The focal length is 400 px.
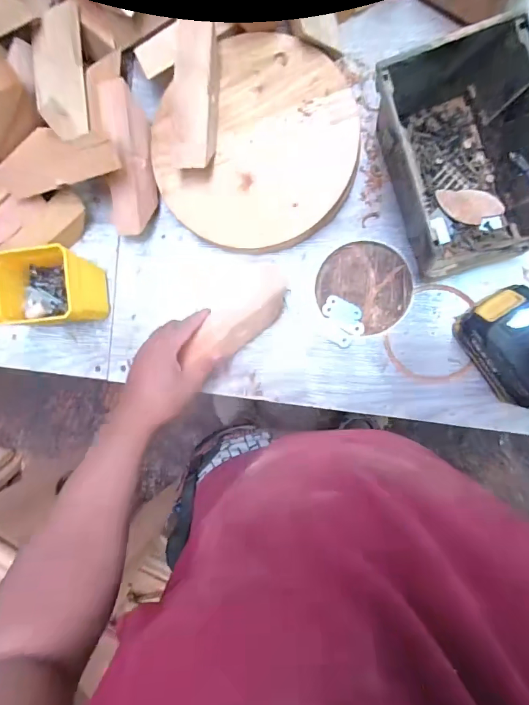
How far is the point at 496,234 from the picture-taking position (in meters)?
0.437

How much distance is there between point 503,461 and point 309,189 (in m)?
1.178

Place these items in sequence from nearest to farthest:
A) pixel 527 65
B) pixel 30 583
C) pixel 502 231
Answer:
pixel 30 583 → pixel 527 65 → pixel 502 231

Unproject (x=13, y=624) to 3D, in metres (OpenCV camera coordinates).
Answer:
(-0.182, 0.197, 0.287)

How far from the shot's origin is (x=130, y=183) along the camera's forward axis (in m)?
0.459

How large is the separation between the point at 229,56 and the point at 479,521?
513mm

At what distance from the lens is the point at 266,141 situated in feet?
1.469

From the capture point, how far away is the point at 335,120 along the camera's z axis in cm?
43.4

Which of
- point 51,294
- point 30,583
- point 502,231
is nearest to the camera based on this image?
point 30,583

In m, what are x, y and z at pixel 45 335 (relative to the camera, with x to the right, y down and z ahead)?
(-0.295, -0.023, 0.532)

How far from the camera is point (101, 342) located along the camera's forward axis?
0.528 m

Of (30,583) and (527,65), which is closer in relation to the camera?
(30,583)

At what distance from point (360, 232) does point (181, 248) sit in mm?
222

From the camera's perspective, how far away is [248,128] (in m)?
0.450

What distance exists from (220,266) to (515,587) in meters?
0.420

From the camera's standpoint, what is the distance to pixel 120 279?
51.7cm

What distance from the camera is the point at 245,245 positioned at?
1.542ft

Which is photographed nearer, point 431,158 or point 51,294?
point 431,158

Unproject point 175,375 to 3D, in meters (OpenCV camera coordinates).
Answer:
(-0.097, 0.025, 0.429)

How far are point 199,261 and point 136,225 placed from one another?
0.277 feet

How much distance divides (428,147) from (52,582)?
0.558 metres

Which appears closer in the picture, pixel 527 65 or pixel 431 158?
pixel 527 65

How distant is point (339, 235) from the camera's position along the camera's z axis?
0.473 meters
